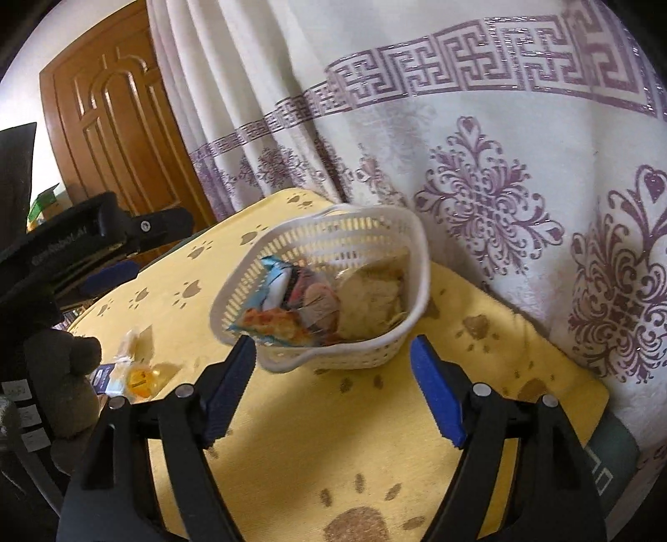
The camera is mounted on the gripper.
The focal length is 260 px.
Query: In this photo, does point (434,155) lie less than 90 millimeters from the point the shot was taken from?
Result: No.
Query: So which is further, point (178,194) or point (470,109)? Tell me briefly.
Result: Looks like point (178,194).
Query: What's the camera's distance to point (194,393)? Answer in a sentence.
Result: It's 70 millimeters away.
